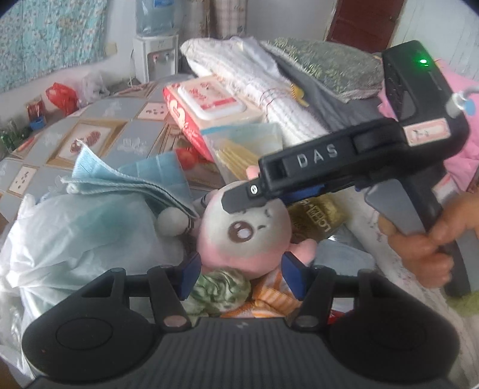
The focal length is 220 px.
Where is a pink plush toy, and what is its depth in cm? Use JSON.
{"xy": [244, 236], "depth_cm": 17.3}
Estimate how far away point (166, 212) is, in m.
0.181
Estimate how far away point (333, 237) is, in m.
0.246
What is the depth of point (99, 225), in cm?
13.2
